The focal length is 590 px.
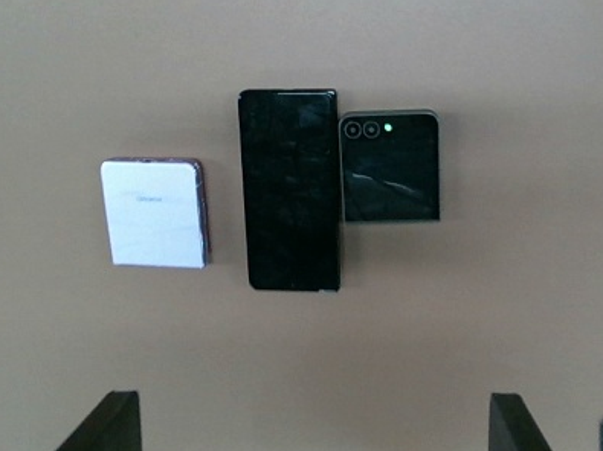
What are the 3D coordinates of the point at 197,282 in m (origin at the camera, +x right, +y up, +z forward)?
(-0.083, -0.046, 0.495)

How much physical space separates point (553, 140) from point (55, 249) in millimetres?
400

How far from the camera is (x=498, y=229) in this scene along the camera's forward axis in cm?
44.3

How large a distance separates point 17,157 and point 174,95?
13.8 centimetres

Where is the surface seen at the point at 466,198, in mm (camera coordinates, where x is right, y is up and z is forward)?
(125, 20, 439)

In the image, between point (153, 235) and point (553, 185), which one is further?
point (153, 235)

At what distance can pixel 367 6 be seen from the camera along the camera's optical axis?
400 mm

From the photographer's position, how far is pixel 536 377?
0.482m

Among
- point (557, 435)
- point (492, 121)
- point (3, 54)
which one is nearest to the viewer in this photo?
point (492, 121)

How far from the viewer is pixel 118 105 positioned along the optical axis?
45.1 centimetres

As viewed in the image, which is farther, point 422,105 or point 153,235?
point 153,235

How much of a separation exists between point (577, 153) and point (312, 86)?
20.0 cm

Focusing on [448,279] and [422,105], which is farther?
[448,279]

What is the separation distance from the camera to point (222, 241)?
479 mm

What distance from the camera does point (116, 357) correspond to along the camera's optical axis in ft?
1.736

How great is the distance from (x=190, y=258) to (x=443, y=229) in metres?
0.197

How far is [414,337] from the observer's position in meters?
0.485

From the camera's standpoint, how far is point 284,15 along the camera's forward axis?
1.346 feet

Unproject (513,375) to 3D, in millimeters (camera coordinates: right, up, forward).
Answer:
(176, -124, 484)

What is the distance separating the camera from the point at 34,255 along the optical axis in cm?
50.5

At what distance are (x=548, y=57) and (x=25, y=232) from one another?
0.427 m

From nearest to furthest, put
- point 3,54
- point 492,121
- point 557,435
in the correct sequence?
1. point 492,121
2. point 3,54
3. point 557,435

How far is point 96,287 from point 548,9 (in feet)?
1.346
